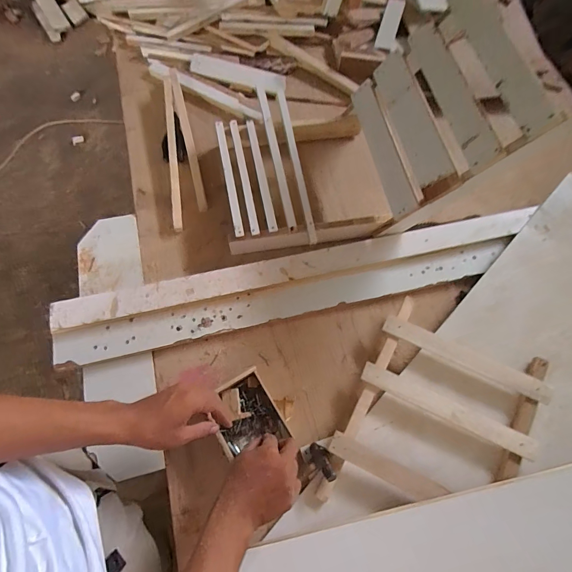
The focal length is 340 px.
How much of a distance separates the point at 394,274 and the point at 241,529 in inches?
19.60

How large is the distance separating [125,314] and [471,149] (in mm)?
836

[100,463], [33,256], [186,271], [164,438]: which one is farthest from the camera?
[33,256]

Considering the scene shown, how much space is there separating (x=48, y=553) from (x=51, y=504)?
0.052m

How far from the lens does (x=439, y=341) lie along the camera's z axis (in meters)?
0.628

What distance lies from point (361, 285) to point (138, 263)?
437 mm

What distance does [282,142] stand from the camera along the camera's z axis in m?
0.805

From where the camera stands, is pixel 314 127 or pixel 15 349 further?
pixel 15 349

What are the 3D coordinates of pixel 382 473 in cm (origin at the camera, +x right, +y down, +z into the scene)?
(15.3, 29.7, 54.2)

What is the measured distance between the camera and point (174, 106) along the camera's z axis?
78.4 cm

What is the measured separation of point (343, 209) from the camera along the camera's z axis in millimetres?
770

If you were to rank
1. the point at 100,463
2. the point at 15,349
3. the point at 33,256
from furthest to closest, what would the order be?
the point at 33,256
the point at 15,349
the point at 100,463

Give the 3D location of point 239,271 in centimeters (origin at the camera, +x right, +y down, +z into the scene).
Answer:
(-8.9, -2.7, 65.4)

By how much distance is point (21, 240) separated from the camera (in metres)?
1.490

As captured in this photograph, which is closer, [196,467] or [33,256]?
[196,467]

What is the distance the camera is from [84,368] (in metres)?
0.599

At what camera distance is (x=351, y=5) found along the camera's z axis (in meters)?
0.909

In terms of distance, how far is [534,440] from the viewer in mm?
552

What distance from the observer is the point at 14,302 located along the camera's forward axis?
1379 mm

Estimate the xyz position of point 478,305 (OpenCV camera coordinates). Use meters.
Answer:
(0.367, 0.038, 0.655)

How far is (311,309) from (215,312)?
0.182 m

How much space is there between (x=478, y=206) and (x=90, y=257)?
2.730 ft
